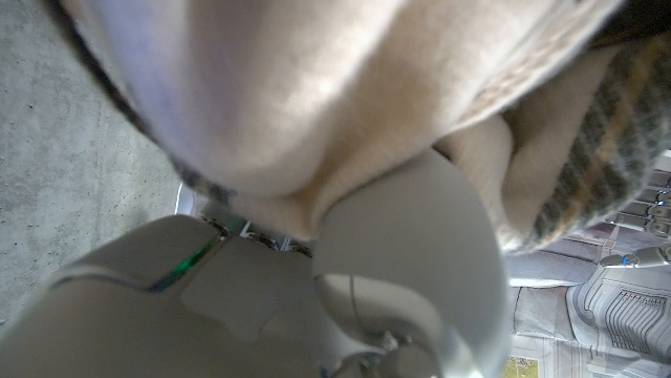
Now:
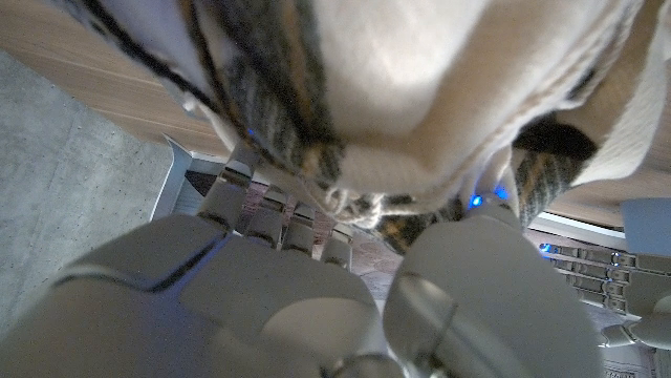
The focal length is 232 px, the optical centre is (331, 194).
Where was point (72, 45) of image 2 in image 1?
out of view
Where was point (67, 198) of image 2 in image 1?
[116, 136]
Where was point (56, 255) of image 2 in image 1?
[119, 186]
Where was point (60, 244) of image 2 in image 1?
[120, 176]
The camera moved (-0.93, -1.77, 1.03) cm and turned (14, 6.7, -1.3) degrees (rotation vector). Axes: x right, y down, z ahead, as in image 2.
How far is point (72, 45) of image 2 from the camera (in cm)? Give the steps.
Match in image 1: out of view, so can't triangulate
Estimated depth ≈ 30.0 cm
